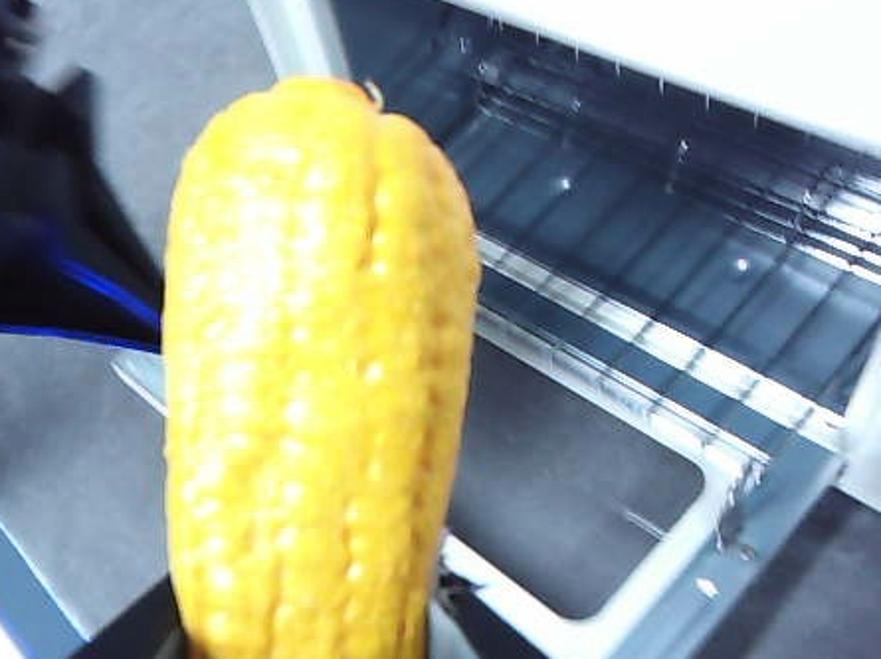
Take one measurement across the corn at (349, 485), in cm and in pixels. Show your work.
Real size ≈ 3.3 cm
Edges: (169, 485), (450, 485)
Apparent size = 450 - 169 = 281 px
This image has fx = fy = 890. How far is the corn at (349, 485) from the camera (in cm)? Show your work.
Distance = focal length * real size / apparent size = 890 * 3.3 / 281 = 10.5 cm
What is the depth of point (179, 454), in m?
0.104
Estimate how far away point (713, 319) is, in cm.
42.8
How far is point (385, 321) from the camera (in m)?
0.099
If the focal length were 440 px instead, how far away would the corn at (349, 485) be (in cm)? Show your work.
Distance = focal length * real size / apparent size = 440 * 3.3 / 281 = 5.2 cm
